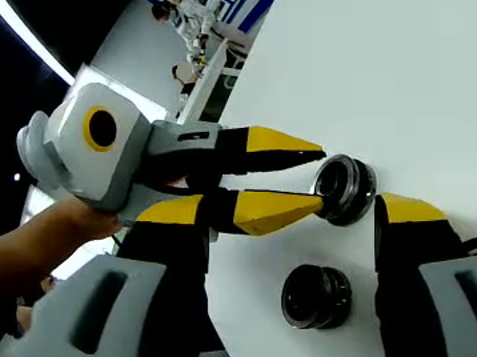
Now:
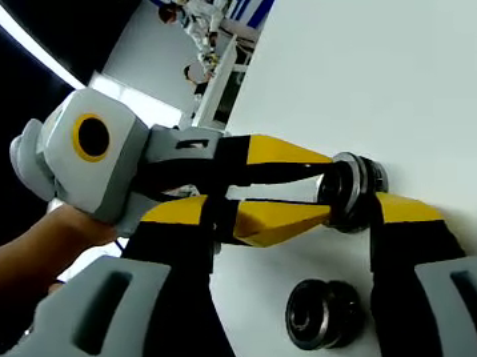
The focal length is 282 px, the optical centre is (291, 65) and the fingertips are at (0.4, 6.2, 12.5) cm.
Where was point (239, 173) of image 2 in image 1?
[238, 163]
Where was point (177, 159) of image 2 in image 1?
[180, 150]
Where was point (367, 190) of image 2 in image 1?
[358, 188]
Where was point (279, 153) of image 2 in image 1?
[275, 143]
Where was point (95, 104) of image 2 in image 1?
[103, 98]
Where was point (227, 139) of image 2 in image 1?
[226, 131]
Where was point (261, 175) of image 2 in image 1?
[258, 163]
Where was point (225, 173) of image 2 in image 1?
[225, 163]
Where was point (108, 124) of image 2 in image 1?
[116, 117]
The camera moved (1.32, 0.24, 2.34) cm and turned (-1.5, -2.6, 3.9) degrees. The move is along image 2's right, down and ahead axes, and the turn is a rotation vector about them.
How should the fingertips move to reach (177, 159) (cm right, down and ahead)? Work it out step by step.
Match in image 1: (180, 150)
Lens distortion: too large to triangulate
Depth ≈ 15.6 cm
Right of the camera ≈ -7.0 cm
Down from the camera ≈ 5.7 cm
From the fingertips = (right, down, depth) - fingertips = (-7.0, 5.7, 15.6) - (0.4, 6.2, 12.5) = (-7.4, -0.5, 3.1) cm
Would the fingertips close on that exact spot? no
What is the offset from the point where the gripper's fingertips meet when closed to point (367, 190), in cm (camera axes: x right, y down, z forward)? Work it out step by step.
Match in image 1: (358, 188)
Lens distortion: too large to triangulate
Depth ≈ 12.0 cm
Right of the camera ≈ 3.5 cm
Down from the camera ≈ 5.8 cm
From the fingertips = (right, down, depth) - fingertips = (3.5, 5.8, 12.0) - (0.4, 6.2, 12.5) = (3.1, -0.4, -0.5) cm
Would the fingertips close on that exact spot? maybe
